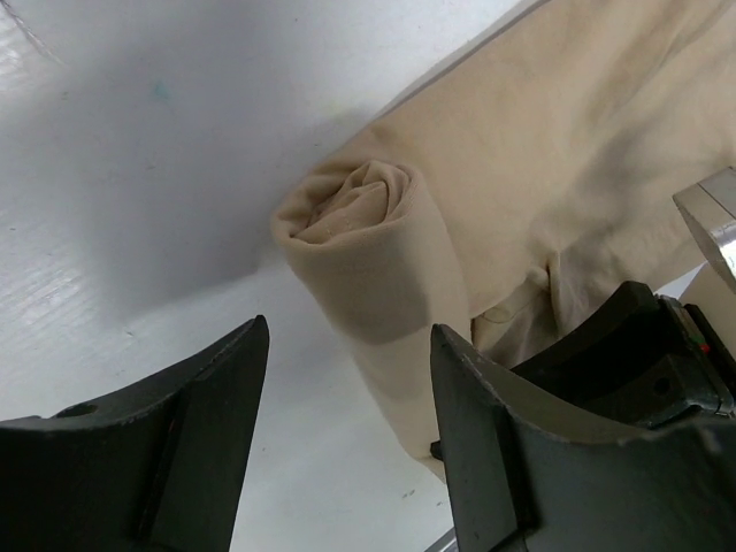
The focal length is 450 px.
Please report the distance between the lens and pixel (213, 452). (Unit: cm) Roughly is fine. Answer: 10 cm
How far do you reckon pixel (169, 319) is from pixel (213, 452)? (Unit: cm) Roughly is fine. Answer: 8 cm
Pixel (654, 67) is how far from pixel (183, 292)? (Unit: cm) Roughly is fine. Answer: 23 cm
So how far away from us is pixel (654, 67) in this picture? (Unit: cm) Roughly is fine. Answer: 21 cm
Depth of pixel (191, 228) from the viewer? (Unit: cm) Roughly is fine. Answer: 15 cm
